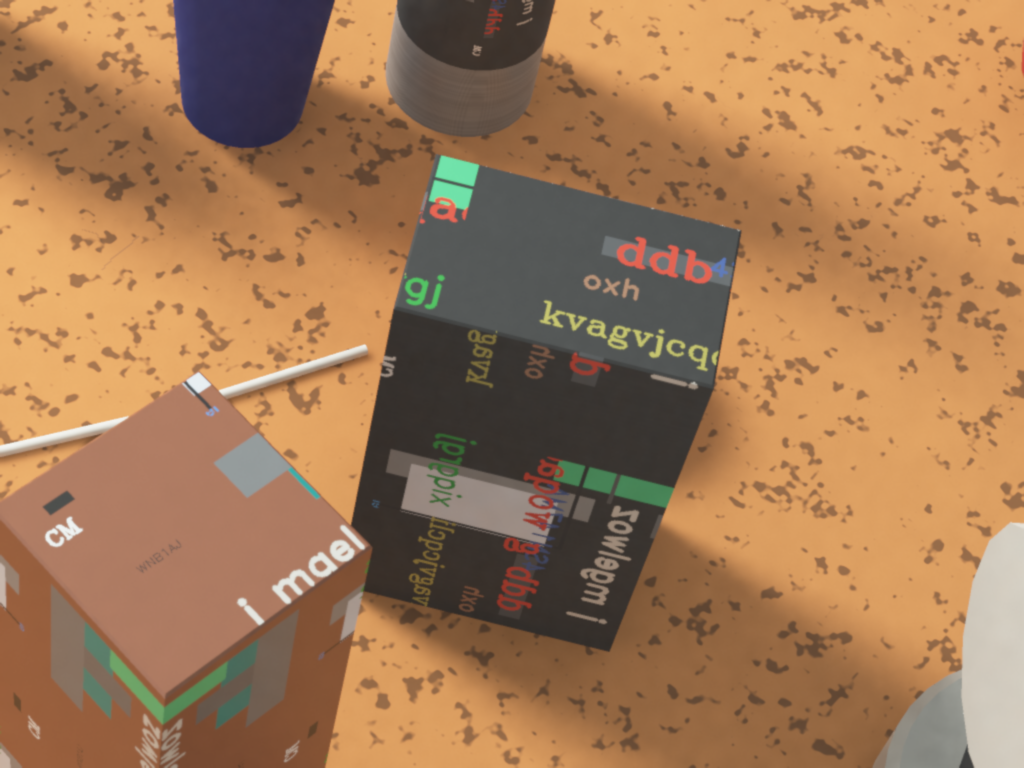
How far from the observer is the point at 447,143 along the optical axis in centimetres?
98.4

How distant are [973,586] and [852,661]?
0.379ft

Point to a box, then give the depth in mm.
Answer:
(537, 399), 752 mm

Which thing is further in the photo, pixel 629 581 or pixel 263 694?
pixel 629 581

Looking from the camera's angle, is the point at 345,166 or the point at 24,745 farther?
the point at 345,166

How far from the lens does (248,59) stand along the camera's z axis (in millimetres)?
915

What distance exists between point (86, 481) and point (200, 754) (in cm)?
8.1

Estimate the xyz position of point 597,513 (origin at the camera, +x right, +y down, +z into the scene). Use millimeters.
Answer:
(27, 41, 796)

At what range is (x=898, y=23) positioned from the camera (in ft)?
3.47

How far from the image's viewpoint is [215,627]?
632 mm

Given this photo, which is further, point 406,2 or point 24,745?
point 406,2

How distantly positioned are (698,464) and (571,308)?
0.632ft

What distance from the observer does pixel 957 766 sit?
0.82 metres

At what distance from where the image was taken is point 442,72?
0.96 m

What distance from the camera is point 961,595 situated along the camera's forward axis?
902 millimetres

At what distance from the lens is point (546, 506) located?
79.9 cm

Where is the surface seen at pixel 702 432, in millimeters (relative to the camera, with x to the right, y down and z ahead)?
(71, 18, 925)

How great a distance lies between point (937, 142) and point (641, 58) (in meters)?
0.13
